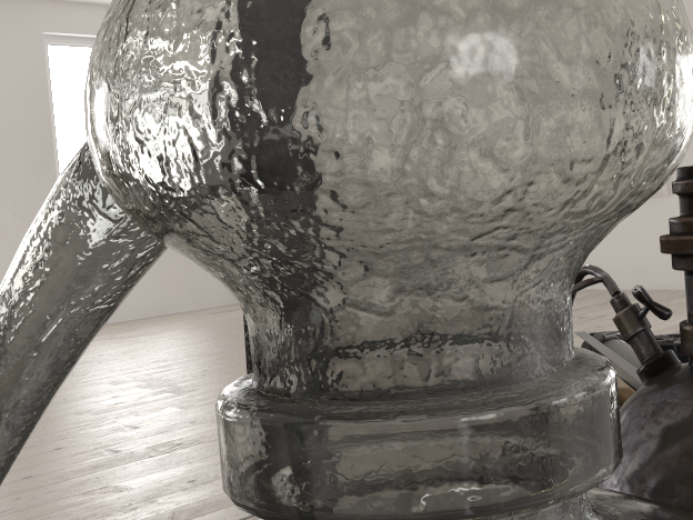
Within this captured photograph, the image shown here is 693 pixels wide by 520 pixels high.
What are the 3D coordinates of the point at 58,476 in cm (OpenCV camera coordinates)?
(-134, 101, 470)

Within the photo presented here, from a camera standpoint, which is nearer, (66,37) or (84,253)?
(84,253)

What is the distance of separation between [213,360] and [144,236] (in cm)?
795

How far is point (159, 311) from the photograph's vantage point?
1243 cm

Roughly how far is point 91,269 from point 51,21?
1217cm

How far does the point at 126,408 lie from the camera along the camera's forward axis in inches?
247

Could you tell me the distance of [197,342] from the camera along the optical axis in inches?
367

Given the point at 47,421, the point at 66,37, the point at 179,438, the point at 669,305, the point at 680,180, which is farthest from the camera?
the point at 66,37

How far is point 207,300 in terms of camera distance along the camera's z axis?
12.9m

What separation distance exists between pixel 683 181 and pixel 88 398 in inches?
265

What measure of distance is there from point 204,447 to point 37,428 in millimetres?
1423

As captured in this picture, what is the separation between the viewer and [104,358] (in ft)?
28.9

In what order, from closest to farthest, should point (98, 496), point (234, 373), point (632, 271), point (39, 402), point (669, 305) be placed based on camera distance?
point (39, 402) → point (98, 496) → point (234, 373) → point (669, 305) → point (632, 271)

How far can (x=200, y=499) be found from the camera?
4.08 metres

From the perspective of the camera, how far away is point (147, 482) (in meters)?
4.42

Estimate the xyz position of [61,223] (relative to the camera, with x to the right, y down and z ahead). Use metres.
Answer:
(-0.05, -0.01, 0.19)

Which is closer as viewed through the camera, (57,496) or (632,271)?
(57,496)

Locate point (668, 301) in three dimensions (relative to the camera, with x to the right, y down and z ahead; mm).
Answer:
(3066, 398, 9206)

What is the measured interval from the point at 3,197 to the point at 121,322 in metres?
1.98

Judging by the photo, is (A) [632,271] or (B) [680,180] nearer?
(B) [680,180]

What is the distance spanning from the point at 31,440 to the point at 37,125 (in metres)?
6.63

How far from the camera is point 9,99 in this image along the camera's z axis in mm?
11225

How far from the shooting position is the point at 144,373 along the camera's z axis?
766cm
